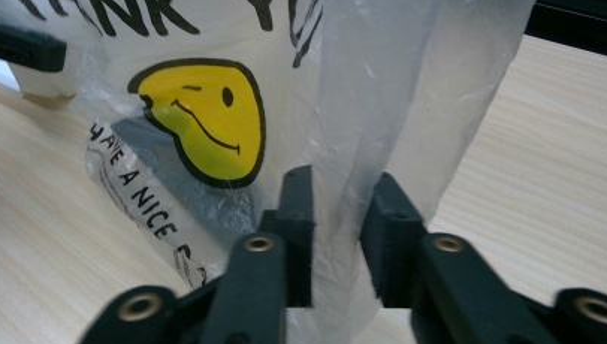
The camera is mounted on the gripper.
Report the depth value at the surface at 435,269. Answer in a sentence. I'd estimate 2.5 inches.
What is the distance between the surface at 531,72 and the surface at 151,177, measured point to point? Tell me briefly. Close to 15.5 inches.
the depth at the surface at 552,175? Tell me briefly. Roughly 10.8 inches.
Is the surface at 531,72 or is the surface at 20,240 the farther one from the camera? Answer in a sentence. The surface at 531,72 is the farther one.
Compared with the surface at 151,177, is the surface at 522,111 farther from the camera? Yes
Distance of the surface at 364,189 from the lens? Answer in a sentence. The camera is 4.2 inches from the surface at 364,189.
